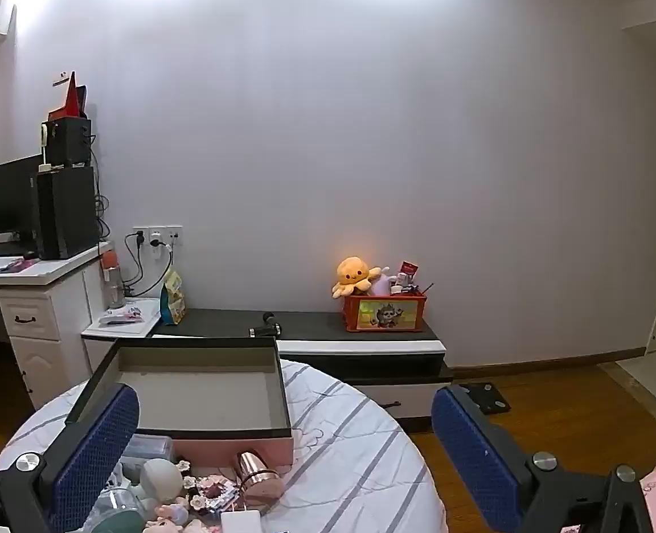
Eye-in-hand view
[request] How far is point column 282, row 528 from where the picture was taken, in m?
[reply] Roughly 0.28 meters.
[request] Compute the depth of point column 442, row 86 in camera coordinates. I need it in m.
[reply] Roughly 1.43 meters.
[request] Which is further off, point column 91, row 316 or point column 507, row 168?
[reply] Point column 507, row 168.
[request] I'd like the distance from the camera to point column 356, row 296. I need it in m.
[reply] Roughly 1.40 meters.
